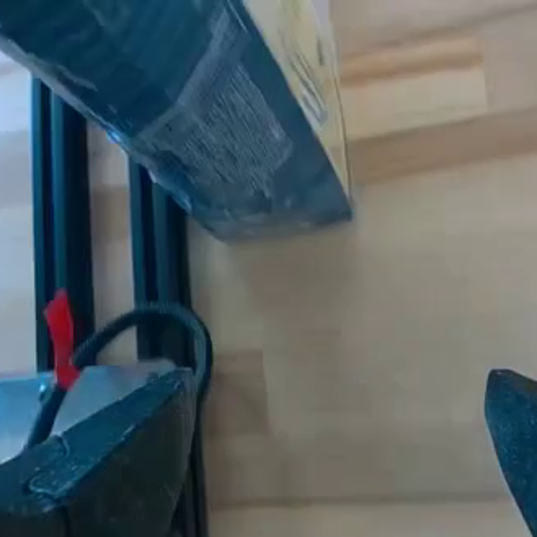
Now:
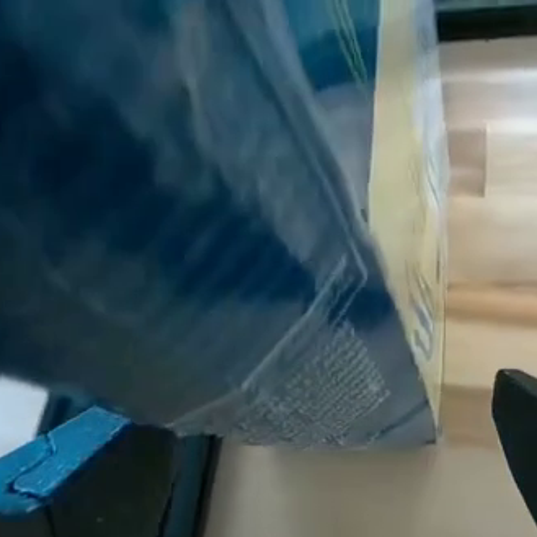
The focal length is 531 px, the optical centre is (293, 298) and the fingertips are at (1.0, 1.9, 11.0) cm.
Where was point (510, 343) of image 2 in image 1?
[400, 91]
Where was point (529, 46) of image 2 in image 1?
out of view
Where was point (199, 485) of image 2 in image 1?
[177, 251]
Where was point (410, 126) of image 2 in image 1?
out of view
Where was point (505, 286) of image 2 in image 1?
[391, 44]
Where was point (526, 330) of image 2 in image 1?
[412, 77]
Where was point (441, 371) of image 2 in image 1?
[342, 130]
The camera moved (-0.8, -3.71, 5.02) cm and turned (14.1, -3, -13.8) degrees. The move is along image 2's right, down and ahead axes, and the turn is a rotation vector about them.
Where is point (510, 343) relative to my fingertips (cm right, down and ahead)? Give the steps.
Match in image 1: (400, 91)
Lens distortion: small
Without the rotation = (400, 91) rotated by (-14.1, 3, 13.8) degrees = (452, 261)
Disparity in y = 261 - 343 = -82 px
Pixels from centre = 261 - 298 = -37 px
Depth = (focal length * move down - pixels from centre * move ahead) / disparity = (531 * (-3.71) - (-37) * 5.02) / (-82) = (-1970.01 - (-185.74)) / (-82) = -1784.27 / (-82) = 21.8 cm
Right of the camera = (x - centre x) * depth / focal length = (510 - 293) * 21.8 / 531 = 8.9 cm
Down from the camera = (y - centre y) * depth / focal length = (343 - 298) * 21.8 / 531 = 1.8 cm
From the fingertips = (right, down, depth) - fingertips = (8.9, 1.8, 21.8) - (1.0, 1.9, 11.0) = (7.9, -0.1, 10.8) cm
Between the fingers? no
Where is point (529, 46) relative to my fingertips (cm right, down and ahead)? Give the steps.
Match in image 1: out of view, so can't triangulate
Estimated depth ~ 26.4 cm
Right of the camera ~ 11.9 cm
Down from the camera ~ -12.7 cm
From the fingertips = (right, down, depth) - fingertips = (11.9, -12.7, 26.4) - (1.0, 1.9, 11.0) = (10.9, -14.6, 15.4) cm
Between the fingers? no
